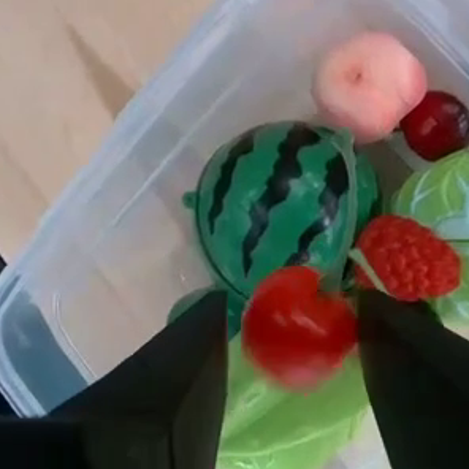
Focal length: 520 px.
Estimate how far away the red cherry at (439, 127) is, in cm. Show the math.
Actual span: about 1.9 cm
Edges: (415, 152), (462, 105)
Span in the image = sqrt((462 - 415)^2 + (152 - 105)^2) = 66 px
Distance from the camera = focal length * actual span / span in the image = 520 * 1.9 / 66 = 15.0 cm
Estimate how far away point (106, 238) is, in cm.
23.4
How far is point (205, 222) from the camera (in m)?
0.152
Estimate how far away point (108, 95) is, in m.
0.227
